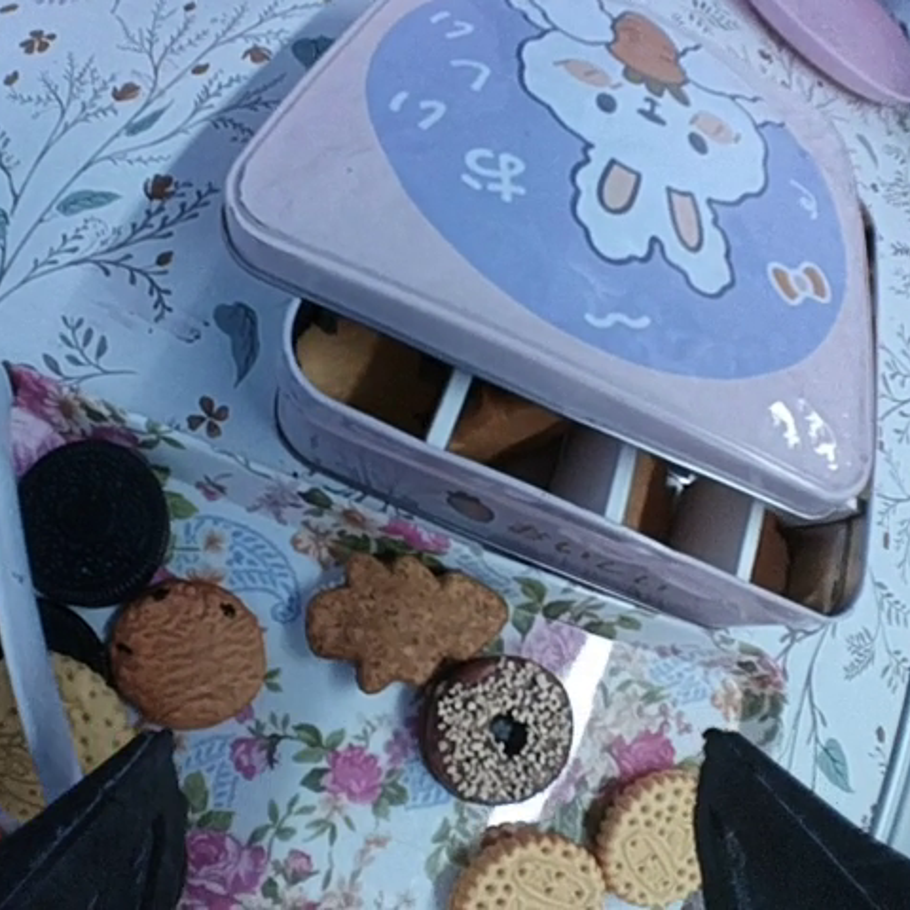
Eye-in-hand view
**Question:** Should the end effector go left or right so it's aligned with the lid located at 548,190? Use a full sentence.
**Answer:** To center on the lid located at 548,190, the arm must translate right.

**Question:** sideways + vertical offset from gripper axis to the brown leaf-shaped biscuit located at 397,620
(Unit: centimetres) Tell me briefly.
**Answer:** Move 1.1 centimetres left and 2.8 centimetres down.

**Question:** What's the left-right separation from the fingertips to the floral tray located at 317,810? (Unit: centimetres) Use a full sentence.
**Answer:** Lining my fingers up with the floral tray located at 317,810 takes a sideways move of 3.4 centimetres left.

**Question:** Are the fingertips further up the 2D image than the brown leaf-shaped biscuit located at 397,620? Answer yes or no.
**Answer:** No.

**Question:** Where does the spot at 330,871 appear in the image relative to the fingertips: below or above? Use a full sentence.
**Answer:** The spot at 330,871 appears below the fingertips in the image.

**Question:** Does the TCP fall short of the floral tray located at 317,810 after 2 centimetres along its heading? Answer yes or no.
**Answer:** yes

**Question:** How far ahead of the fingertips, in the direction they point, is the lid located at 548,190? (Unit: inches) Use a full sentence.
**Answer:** Projected onto the approach axis, the distance from the fingertips to the lid located at 548,190 comes to 4.1 inches.

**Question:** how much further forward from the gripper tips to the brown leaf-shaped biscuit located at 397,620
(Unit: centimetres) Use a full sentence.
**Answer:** In the gripper's forward direction, the gap from the tips to the brown leaf-shaped biscuit located at 397,620 measures 7.1 centimetres.

